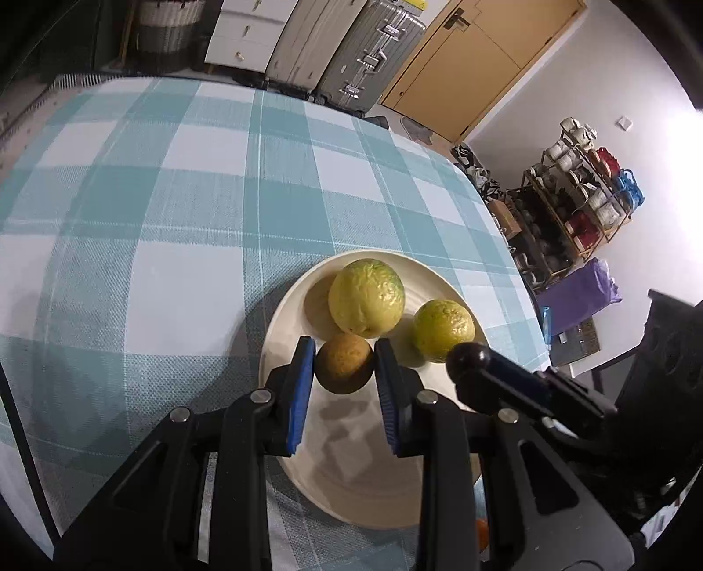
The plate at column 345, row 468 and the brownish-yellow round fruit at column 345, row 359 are 9 centimetres apart.
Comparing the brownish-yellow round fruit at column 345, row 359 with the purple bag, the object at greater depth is the purple bag.
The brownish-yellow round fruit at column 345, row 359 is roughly 3 centimetres across.
